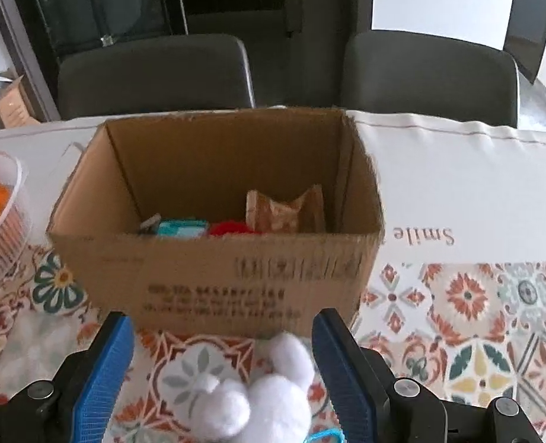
the surface at x=28, y=131 z-depth (cm):
59.9
distant one of the surface at x=254, y=32, the surface at x=265, y=185:
surface at x=254, y=32
distance from camera to the surface at x=46, y=20 (cm):
124.9
camera-to-surface at x=524, y=205 distance (cm):
44.4
